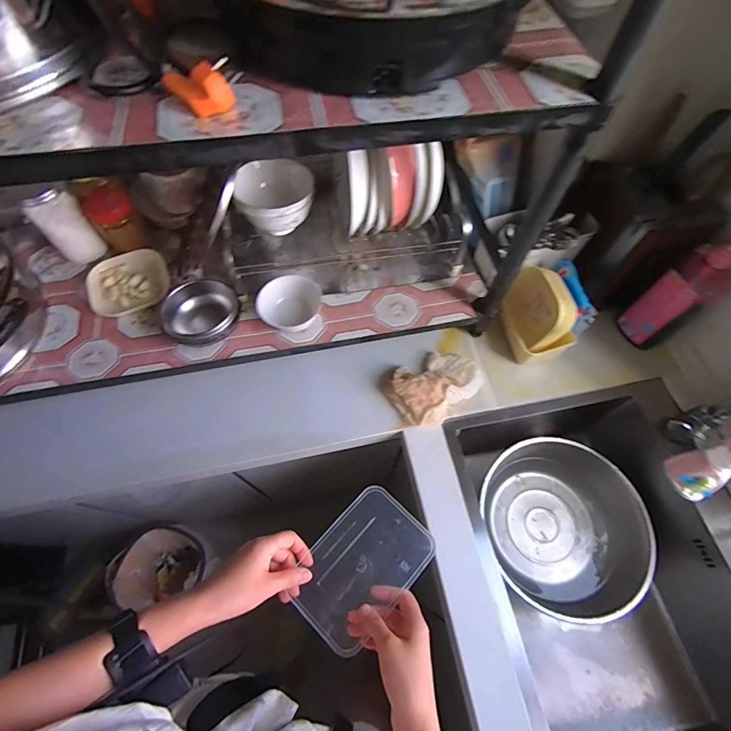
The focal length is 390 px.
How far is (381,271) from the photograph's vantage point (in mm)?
768

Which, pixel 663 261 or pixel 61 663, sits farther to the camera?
pixel 663 261

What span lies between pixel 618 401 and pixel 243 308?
74.1cm

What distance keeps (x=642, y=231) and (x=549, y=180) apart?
0.290 m

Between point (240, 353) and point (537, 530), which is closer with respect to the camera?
point (240, 353)

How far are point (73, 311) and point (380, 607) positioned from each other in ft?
2.324

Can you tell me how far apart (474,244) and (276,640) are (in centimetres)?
123.7

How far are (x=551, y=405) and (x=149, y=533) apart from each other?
3.684 ft

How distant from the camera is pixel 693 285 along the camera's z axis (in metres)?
0.673

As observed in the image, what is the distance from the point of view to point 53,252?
2.558 ft

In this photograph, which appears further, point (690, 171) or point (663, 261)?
point (663, 261)

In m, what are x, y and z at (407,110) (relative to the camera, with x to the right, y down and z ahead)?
(0.040, -0.239, 0.364)

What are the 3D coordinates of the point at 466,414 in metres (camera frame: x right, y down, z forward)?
(0.188, 0.091, 0.720)

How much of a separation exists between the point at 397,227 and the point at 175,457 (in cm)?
57.5

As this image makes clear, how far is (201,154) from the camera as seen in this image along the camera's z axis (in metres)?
0.343

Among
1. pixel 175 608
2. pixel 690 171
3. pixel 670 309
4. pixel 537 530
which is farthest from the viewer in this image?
pixel 537 530

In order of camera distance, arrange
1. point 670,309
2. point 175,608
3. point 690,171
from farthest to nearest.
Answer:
1. point 670,309
2. point 690,171
3. point 175,608

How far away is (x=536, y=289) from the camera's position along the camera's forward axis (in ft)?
2.306

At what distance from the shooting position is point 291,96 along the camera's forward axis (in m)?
0.366

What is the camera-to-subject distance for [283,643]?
1156mm

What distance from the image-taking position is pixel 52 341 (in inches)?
26.43

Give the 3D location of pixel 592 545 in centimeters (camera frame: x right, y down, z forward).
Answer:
(46.0, 36.5, 78.7)

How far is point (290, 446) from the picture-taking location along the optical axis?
26.48 inches
